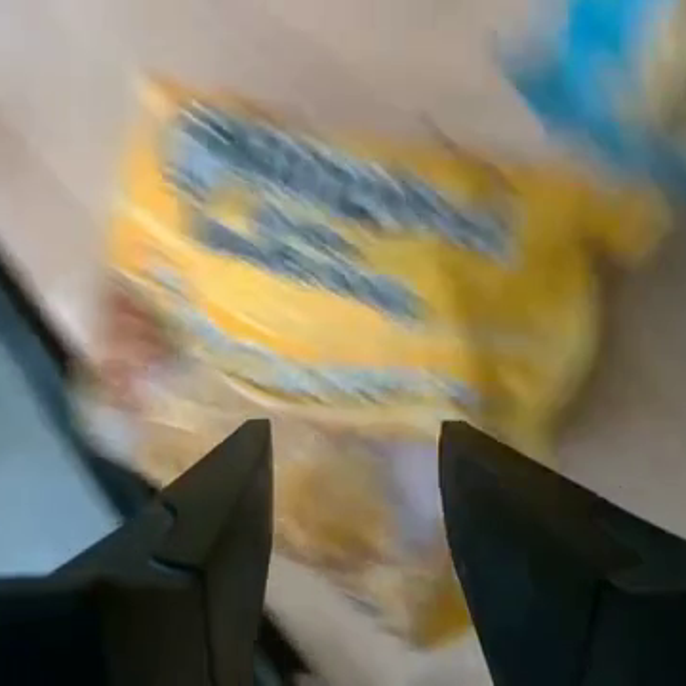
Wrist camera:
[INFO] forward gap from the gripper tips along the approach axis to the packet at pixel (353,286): 0.038 m.
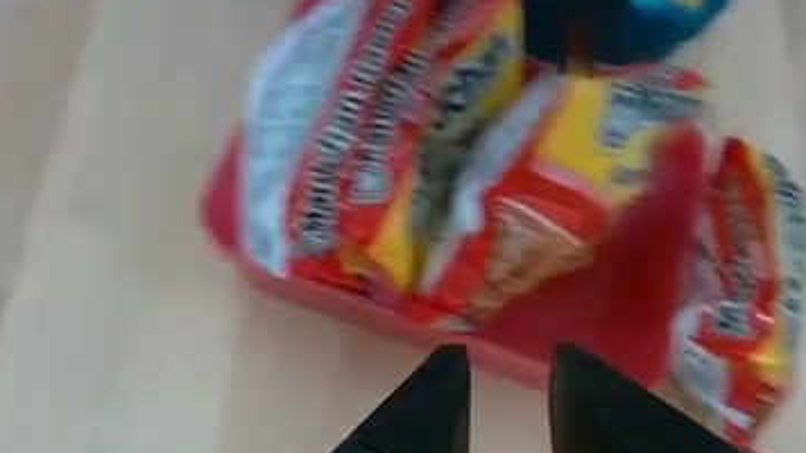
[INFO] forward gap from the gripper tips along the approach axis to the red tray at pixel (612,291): 0.210 m.
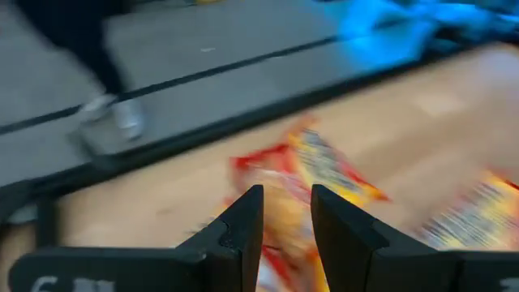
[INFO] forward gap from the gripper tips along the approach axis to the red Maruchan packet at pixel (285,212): 0.126 m.
